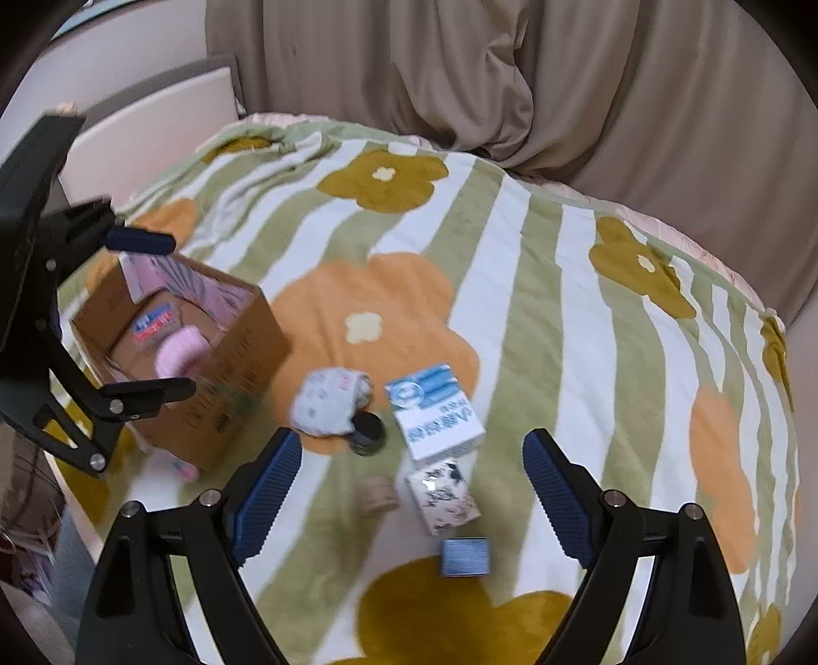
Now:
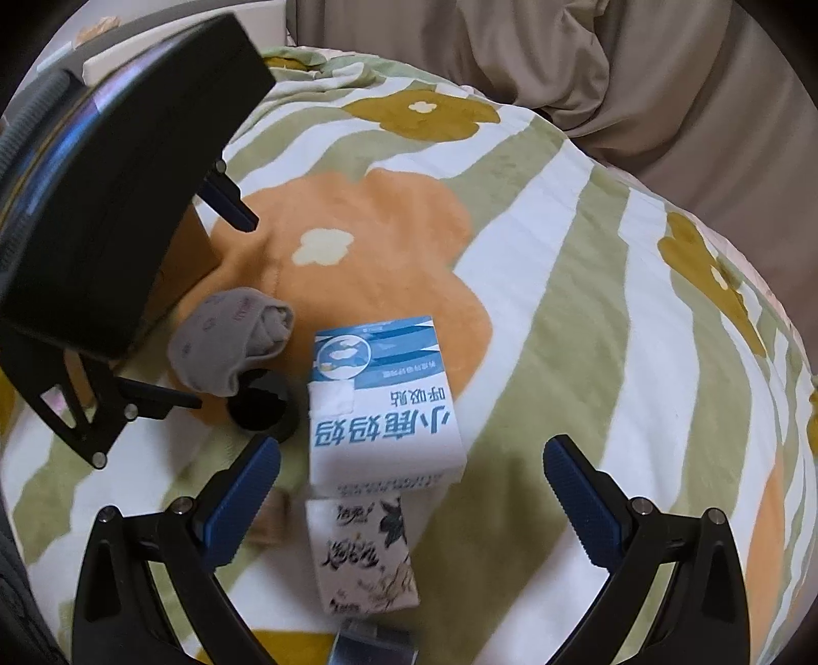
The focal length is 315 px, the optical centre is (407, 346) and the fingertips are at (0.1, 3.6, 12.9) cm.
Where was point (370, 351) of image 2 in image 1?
[421, 389]
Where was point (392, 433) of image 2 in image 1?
[446, 426]
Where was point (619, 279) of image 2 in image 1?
[556, 299]
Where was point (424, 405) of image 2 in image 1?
[457, 409]
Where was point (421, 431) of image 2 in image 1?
[460, 421]
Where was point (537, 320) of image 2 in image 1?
[505, 348]
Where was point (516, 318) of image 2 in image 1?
[492, 350]
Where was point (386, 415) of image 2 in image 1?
[440, 418]
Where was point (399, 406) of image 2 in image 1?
[445, 413]
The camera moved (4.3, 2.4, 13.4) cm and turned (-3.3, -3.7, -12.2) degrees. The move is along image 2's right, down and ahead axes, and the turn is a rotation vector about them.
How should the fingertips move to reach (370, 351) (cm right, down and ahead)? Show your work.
Same point in image 1: (421, 389)
Lens distortion: small
Without the rotation = (421, 389) rotated by (3.3, 3.7, 12.2) degrees = (434, 375)
Shift in x = 434 - 370 = 64 px
Pixels from centre = 434 - 407 = 27 px
Depth = (focal length * move right - pixels from centre * move ahead) / shift = (315 * 4.3 - 27 * 13.4) / 64 = (1354.5 - 361.8) / 64 = 992.7 / 64 = 15.5 cm
Right of the camera = (x - centre x) * depth / focal length = (370 - 407) * 15.5 / 315 = -1.8 cm
Down from the camera = (y - centre y) * depth / focal length = (351 - 346) * 15.5 / 315 = 0.2 cm
From the fingertips = (right, down, depth) - fingertips = (-1.8, 0.2, 15.5) - (0.1, 3.6, 12.9) = (-1.9, -3.4, 2.6) cm
If I closed now, would that point be between the fingertips? no
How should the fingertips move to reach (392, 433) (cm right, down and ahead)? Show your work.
Same point in image 1: (446, 426)
Lens distortion: small
Without the rotation = (446, 426) rotated by (3.3, 3.7, 12.2) degrees = (450, 416)
Shift in x = 450 - 392 = 58 px
Pixels from centre = 450 - 407 = 43 px
Depth = (focal length * move right - pixels from centre * move ahead) / shift = (315 * 4.3 - 43 * 13.4) / 58 = (1354.5 - 576.2) / 58 = 778.3 / 58 = 13.4 cm
Right of the camera = (x - centre x) * depth / focal length = (392 - 407) * 13.4 / 315 = -0.6 cm
Down from the camera = (y - centre y) * depth / focal length = (433 - 346) * 13.4 / 315 = 3.7 cm
From the fingertips = (right, down, depth) - fingertips = (-0.6, 3.7, 13.4) - (0.1, 3.6, 12.9) = (-0.7, 0.1, 0.5) cm
If I closed now, would that point be between the fingertips? yes
